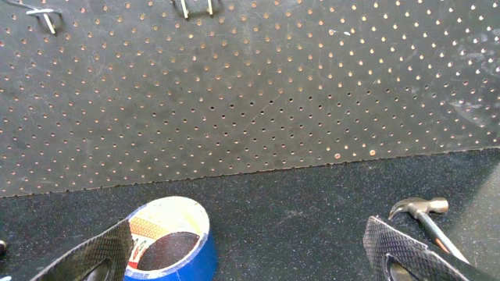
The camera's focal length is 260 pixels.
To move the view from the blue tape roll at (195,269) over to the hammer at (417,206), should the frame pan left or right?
right
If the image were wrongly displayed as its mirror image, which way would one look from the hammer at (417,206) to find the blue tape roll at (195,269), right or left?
right
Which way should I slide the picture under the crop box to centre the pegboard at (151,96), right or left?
right
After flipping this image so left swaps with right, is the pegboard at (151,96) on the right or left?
right
